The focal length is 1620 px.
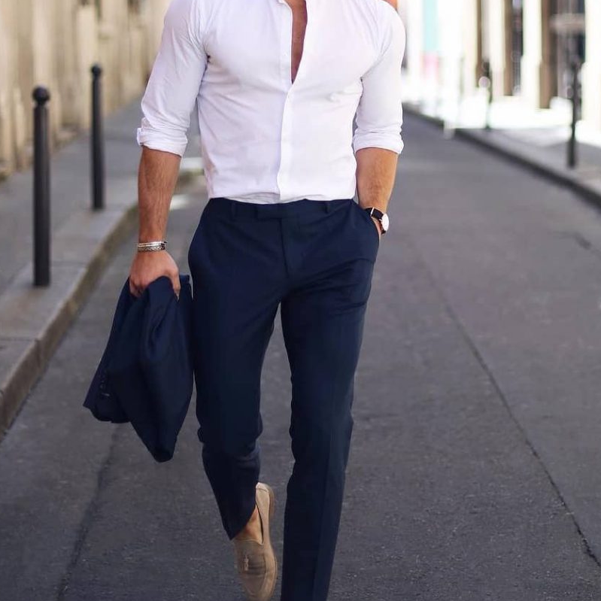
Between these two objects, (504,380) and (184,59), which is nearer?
(184,59)

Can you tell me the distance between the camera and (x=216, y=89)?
3.84 metres

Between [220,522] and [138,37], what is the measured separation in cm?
2799

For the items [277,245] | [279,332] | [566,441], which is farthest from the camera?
[279,332]

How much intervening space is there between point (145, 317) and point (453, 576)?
1.31 metres

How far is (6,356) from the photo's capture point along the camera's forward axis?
686cm

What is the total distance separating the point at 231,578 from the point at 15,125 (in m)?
11.4

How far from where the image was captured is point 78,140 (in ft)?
63.5

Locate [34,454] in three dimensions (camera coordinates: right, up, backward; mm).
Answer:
(-977, -567, -5962)

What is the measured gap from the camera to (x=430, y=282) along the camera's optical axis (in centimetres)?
968

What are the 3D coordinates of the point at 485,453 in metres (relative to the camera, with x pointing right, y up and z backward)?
(0.67, -0.55, -5.85)

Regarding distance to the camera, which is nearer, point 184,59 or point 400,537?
point 184,59

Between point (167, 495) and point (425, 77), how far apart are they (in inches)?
1570

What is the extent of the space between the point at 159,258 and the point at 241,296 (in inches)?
8.6

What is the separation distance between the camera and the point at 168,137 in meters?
3.88

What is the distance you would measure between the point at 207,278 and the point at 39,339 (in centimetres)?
356

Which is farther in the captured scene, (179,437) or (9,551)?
(179,437)

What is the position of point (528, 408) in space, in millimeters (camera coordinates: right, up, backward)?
(916, -435, -6508)

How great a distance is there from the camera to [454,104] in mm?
31899

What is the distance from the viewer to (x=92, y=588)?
14.7 ft

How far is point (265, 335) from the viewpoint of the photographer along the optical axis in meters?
3.93

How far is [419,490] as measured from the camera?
17.8 feet

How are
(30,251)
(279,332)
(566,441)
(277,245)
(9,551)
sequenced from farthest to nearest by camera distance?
(30,251)
(279,332)
(566,441)
(9,551)
(277,245)
